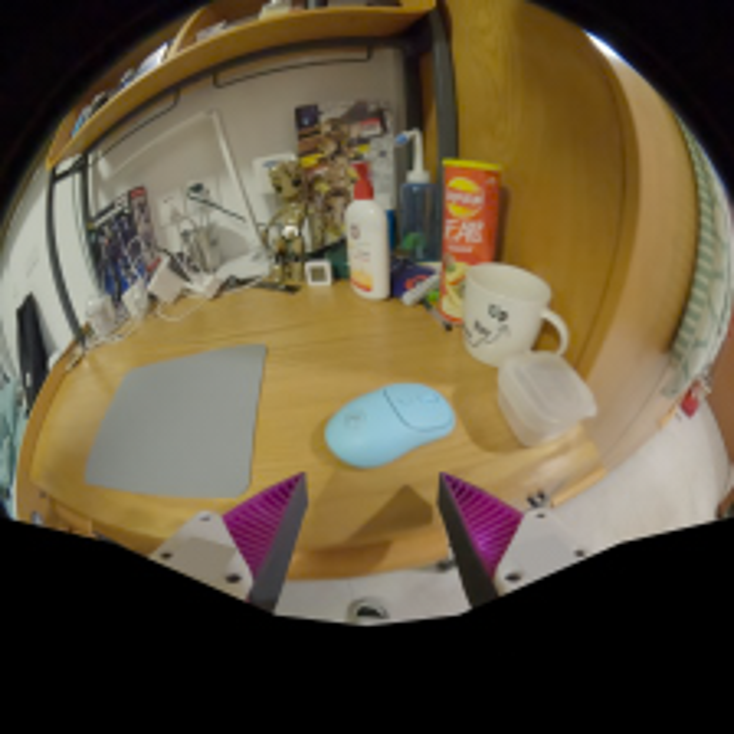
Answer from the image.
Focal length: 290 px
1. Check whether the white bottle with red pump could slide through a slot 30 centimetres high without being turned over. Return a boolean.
True
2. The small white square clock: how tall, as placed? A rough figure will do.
4 centimetres
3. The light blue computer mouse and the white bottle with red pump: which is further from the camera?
The white bottle with red pump
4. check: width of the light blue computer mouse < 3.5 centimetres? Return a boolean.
False
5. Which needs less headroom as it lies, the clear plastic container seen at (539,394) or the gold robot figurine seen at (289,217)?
The clear plastic container
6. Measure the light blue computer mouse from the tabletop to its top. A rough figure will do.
3 centimetres
